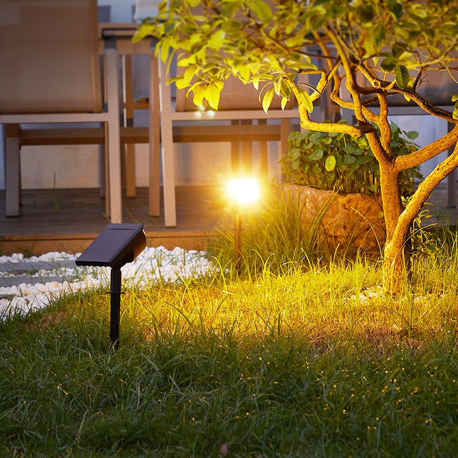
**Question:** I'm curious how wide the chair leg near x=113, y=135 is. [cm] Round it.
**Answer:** 4 cm

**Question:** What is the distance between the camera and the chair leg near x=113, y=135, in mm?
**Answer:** 2950 mm

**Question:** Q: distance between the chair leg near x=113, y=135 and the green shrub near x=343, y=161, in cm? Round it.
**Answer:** 90 cm

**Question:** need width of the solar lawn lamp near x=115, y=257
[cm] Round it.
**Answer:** 14 cm

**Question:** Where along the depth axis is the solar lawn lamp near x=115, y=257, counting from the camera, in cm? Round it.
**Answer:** 193 cm

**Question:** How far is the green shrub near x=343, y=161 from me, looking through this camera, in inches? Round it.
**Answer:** 102 in

